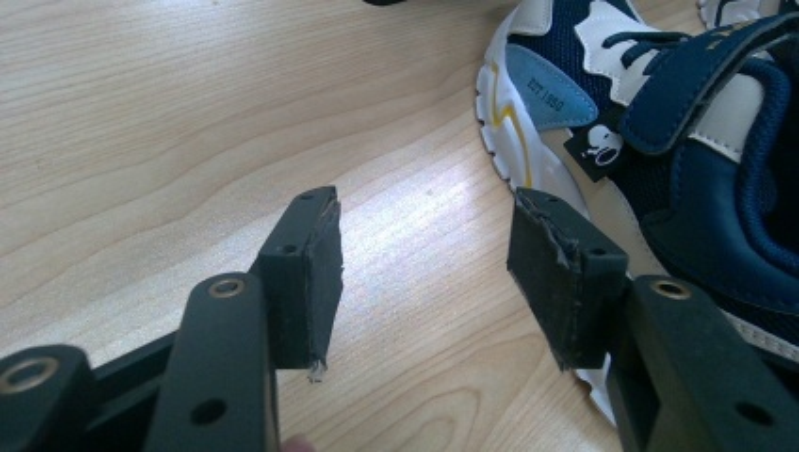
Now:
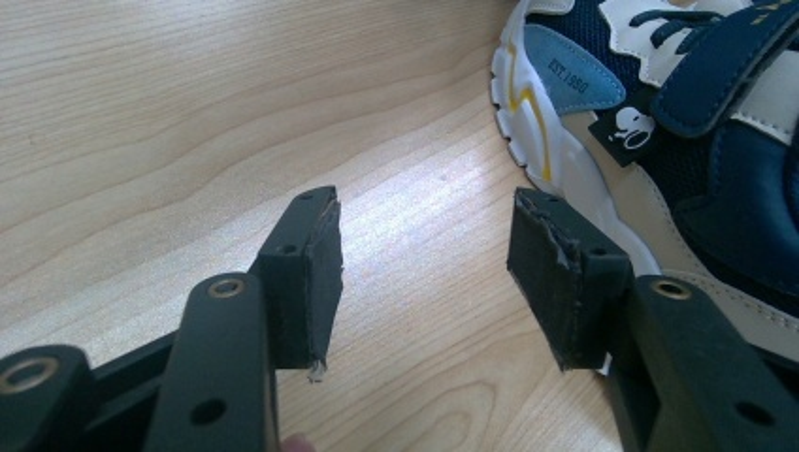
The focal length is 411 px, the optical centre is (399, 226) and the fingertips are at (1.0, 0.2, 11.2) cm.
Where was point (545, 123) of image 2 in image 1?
[526, 138]
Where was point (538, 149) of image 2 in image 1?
[519, 163]
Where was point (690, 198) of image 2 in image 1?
[655, 212]
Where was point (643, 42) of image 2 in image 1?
[614, 63]
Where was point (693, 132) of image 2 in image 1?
[655, 150]
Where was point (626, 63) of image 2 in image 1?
[598, 82]
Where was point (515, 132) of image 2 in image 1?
[498, 147]
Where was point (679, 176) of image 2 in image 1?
[645, 190]
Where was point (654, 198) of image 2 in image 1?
[625, 211]
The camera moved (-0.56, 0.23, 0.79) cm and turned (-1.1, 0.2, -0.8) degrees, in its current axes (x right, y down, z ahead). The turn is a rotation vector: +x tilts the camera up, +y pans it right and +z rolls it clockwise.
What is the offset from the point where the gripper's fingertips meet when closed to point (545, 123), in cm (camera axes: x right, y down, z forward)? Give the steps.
Same point in image 1: (526, 138)
Lens distortion: small
Corrected for the turn = (526, 138) rotated by (1.1, -0.2, 0.8) degrees = (526, 132)
Parallax in x = 526 − 545 = -19 px
Pixels from centre = 526 − 399 = 127 px
Depth = (focal length × move right − pixels from centre × move ahead) / parallax = (411 × (-0.56) − 127 × 0.79) / (-19) = (-230.16 − 100.33) / (-19) = -330.49 / (-19) = 17.4 cm
Right of the camera = (x − centre x) × depth / focal length = (545 − 399) × 17.4 / 411 = 6.2 cm
Down from the camera = (y − centre y) × depth / focal length = (123 − 226) × 17.4 / 411 = -4.4 cm
Offset = (right, down, depth) − fingertips = (6.2, -4.4, 17.4) − (1.0, 0.2, 11.2) = (5.2, -4.6, 6.2) cm
Between the fingers? no
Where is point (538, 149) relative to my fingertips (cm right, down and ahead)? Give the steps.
Same point in image 1: (519, 163)
Lens distortion: small
Corrected for the turn = (519, 163) rotated by (1.1, -0.2, 0.8) degrees = (519, 157)
Parallax in x = 519 − 538 = -19 px
Pixels from centre = 519 − 399 = 120 px
Depth = (focal length × move right − pixels from centre × move ahead) / parallax = (411 × (-0.56) − 120 × 0.79) / (-19) = (-230.16 − 94.8) / (-19) = -324.96 / (-19) = 17.1 cm
Right of the camera = (x − centre x) × depth / focal length = (538 − 399) × 17.1 / 411 = 5.8 cm
Down from the camera = (y − centre y) × depth / focal length = (149 − 226) × 17.1 / 411 = -3.2 cm
Offset = (right, down, depth) − fingertips = (5.8, -3.2, 17.1) − (1.0, 0.2, 11.2) = (4.8, -3.4, 5.9) cm
Between the fingers? no
